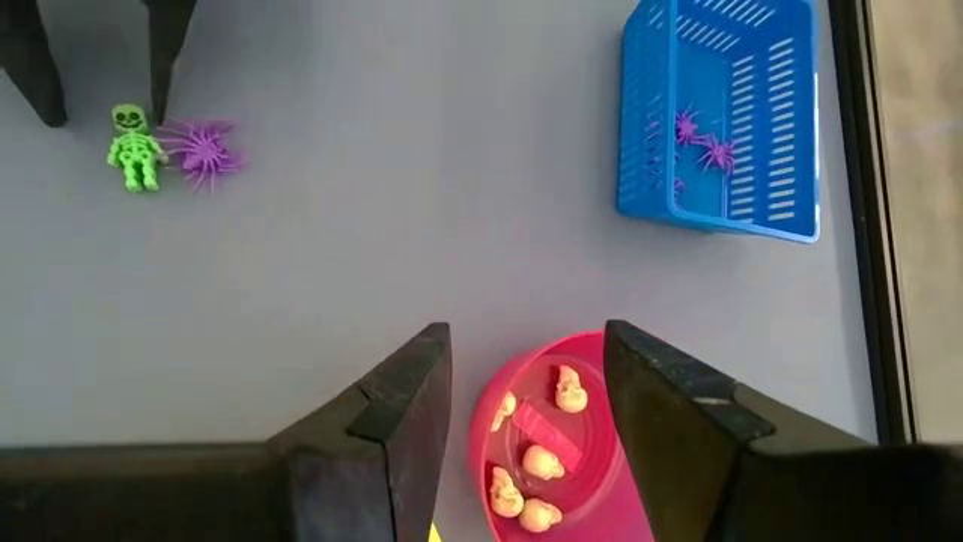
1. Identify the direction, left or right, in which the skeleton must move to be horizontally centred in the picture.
Right.
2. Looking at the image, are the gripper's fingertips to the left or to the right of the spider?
Right.
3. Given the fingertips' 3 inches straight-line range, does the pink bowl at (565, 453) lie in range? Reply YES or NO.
NO.
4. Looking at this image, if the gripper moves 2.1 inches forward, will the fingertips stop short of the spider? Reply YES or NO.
YES.
